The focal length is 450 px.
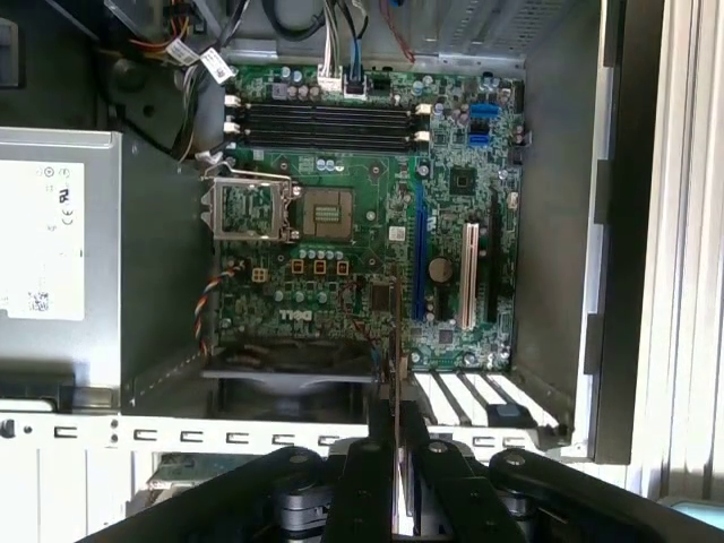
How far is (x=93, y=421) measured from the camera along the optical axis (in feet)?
0.694

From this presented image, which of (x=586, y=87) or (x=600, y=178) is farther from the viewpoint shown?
(x=586, y=87)

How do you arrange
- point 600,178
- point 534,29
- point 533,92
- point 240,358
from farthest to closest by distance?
point 533,92, point 534,29, point 240,358, point 600,178

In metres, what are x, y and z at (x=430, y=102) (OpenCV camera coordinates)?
(0.055, -0.141, 0.362)

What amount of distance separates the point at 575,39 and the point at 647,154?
4.71 inches

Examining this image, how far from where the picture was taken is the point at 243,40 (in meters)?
0.360

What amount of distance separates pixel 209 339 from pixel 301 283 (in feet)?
0.294

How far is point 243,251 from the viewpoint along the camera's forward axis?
0.366 m

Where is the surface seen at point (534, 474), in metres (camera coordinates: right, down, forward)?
(0.039, 0.045, 0.101)

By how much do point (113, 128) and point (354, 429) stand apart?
0.318 meters

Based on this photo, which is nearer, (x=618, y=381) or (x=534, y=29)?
(x=618, y=381)

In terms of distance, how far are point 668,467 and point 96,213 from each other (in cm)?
49.4

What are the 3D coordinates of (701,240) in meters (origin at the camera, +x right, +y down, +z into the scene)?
(0.297, -0.031, 0.387)

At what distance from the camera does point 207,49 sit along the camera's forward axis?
0.333 meters

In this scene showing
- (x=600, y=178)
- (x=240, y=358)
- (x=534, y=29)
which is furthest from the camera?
(x=534, y=29)

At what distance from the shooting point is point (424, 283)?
1.215ft

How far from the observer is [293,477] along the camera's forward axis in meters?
0.103

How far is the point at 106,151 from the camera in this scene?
0.722 ft

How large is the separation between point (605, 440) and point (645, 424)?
0.744 feet

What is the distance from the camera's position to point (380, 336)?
14.77 inches

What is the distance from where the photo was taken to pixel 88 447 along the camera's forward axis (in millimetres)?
213

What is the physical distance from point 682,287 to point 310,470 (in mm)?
411

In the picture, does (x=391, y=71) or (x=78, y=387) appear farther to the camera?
(x=391, y=71)
